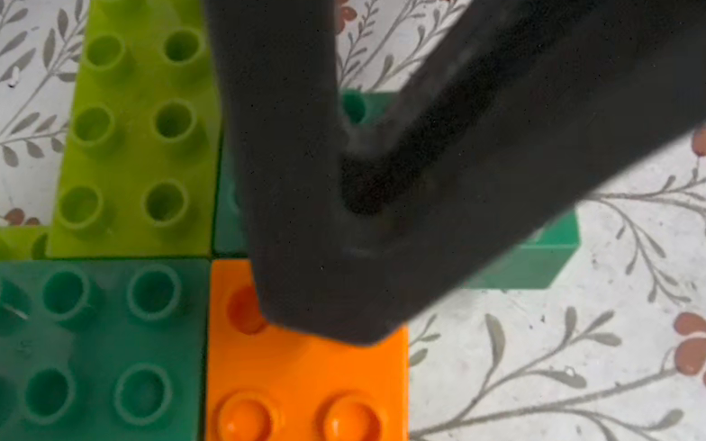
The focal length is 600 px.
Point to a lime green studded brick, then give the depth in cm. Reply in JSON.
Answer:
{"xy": [139, 117], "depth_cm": 10.9}

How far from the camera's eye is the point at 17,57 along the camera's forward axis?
169 millimetres

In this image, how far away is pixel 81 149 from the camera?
0.346 ft

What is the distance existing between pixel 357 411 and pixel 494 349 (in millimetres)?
53

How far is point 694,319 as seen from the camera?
130 millimetres

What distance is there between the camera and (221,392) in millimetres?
87

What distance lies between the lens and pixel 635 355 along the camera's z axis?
0.128 meters

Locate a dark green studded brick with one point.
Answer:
(23, 360)

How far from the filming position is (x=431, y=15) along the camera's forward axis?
16.4 cm

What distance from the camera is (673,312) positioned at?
131mm

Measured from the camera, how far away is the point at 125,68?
0.362ft

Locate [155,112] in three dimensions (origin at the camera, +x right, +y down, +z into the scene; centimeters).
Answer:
(-3.5, -1.7, 10.6)

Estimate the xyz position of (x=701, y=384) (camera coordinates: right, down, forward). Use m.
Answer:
(0.070, 0.032, 0.125)

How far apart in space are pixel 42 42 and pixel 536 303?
0.485 ft
